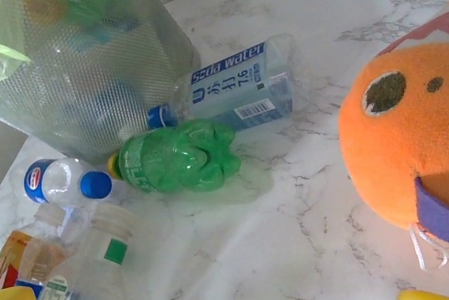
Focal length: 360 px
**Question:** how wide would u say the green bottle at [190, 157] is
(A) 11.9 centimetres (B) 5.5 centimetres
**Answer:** B

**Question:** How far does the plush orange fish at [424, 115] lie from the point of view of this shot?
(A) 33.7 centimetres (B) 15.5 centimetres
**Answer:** B

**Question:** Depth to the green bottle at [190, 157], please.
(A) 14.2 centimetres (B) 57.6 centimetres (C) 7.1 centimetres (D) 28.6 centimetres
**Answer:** D

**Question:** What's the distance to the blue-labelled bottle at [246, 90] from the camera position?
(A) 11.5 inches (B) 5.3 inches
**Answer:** A

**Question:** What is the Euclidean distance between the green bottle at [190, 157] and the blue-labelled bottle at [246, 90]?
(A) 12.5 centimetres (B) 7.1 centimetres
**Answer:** B

